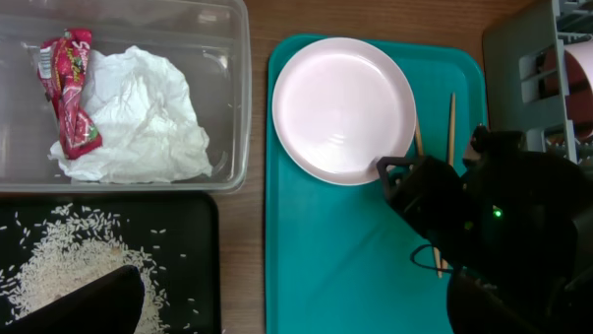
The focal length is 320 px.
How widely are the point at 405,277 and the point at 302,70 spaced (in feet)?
0.976

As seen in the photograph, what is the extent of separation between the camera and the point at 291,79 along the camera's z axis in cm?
39.7

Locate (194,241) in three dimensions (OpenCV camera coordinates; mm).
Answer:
(-118, 87, 369)

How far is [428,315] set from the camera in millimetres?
414

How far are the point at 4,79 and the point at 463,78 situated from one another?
0.571 meters

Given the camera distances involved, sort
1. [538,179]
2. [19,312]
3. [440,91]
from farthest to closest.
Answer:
[440,91]
[19,312]
[538,179]

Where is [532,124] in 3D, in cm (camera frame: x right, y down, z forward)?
(30.0, -5.4, 40.3)

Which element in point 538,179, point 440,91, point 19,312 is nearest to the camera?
point 538,179

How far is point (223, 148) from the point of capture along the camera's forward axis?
0.383 m

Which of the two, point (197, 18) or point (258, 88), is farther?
point (258, 88)

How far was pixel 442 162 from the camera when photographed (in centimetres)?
30.7

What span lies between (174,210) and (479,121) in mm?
422

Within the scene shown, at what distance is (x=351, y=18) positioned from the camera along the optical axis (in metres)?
0.438

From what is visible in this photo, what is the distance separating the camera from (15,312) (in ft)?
1.074

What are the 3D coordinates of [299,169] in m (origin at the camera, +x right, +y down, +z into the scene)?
(0.004, 0.004, 0.401)

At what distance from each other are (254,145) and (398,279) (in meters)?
0.253

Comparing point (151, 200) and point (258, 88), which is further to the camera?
point (258, 88)

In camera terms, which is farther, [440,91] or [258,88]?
[440,91]

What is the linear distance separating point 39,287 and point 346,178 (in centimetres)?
35.9

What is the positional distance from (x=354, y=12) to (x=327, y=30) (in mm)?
48

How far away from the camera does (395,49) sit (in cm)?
43.4

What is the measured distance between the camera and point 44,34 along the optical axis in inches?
13.97

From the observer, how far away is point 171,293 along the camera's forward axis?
1.177ft
